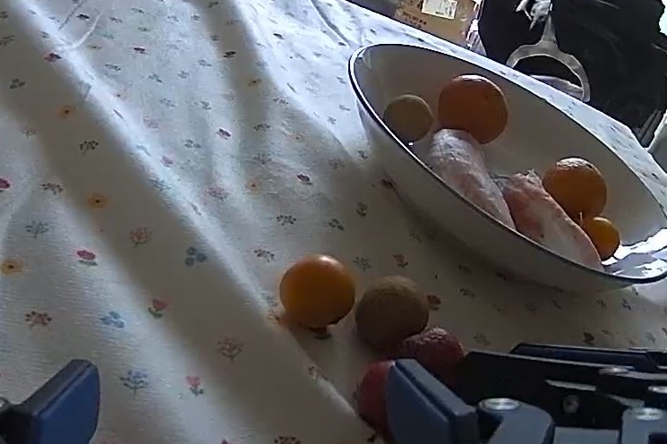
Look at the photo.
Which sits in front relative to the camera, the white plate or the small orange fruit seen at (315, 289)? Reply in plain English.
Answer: Measured from the camera, the closer of the white plate and the small orange fruit seen at (315, 289) is the small orange fruit.
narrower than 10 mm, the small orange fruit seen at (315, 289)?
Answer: no
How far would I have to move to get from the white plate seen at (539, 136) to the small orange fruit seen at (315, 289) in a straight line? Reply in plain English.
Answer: The distance separating the white plate seen at (539, 136) and the small orange fruit seen at (315, 289) is roughly 257 mm.
